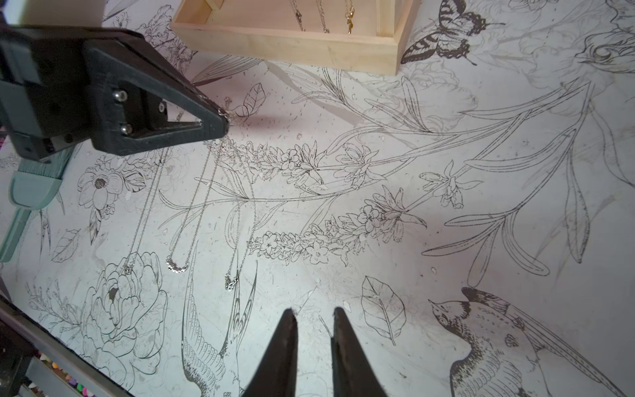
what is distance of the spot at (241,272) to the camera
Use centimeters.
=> 22.8
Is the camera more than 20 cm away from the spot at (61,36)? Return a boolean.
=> false
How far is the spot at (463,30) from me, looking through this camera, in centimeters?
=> 21.9
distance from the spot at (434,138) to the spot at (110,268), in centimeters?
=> 39.6
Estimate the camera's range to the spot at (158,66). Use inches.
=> 5.8
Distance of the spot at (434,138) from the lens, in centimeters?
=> 20.3
